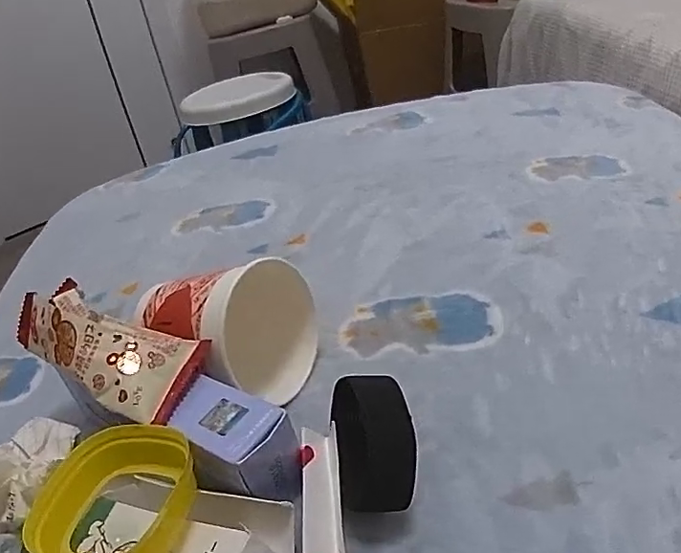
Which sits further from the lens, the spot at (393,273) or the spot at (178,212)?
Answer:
The spot at (178,212).
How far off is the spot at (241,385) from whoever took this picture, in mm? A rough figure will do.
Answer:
257mm.
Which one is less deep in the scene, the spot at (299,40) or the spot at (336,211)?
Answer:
The spot at (336,211).
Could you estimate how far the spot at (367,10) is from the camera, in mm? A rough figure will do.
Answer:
1427mm.
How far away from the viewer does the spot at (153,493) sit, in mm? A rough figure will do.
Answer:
219mm.
